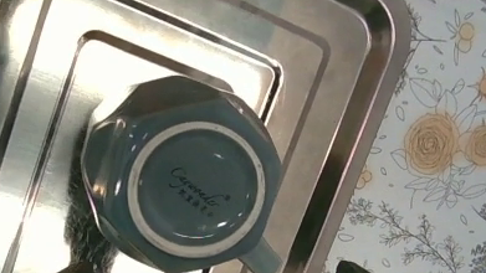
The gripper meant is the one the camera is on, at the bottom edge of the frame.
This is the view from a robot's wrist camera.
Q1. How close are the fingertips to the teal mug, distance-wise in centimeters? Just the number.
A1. 3.7

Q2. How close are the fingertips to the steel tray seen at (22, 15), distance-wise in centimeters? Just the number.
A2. 17.5

